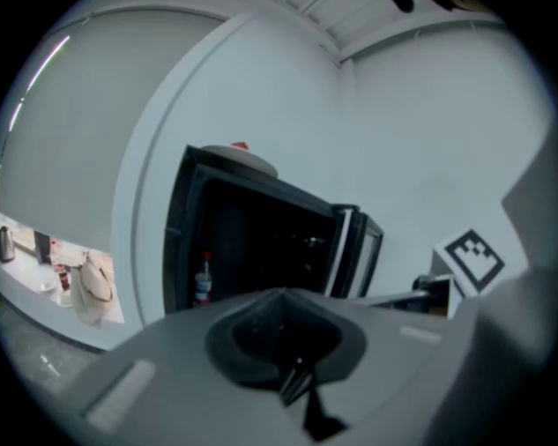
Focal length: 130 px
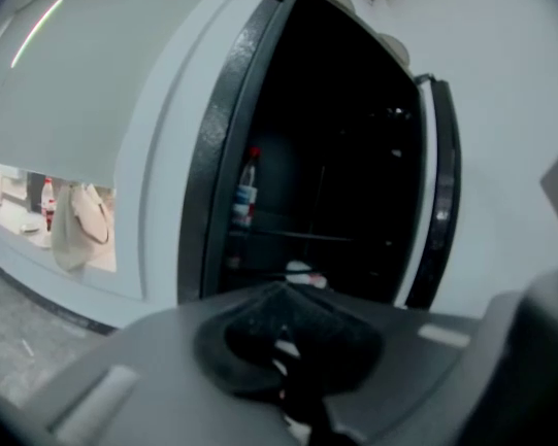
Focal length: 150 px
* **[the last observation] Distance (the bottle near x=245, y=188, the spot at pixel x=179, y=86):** 42.7 cm
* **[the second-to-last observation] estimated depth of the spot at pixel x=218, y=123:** 45.5 cm
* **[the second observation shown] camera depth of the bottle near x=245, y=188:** 35.1 cm
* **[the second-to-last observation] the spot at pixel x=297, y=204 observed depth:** 24.6 cm
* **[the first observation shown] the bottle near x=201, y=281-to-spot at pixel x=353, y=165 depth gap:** 32.0 cm
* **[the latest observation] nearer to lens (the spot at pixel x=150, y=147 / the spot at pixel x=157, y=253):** the spot at pixel x=150, y=147
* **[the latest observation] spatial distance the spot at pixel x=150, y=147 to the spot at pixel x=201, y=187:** 45.8 cm
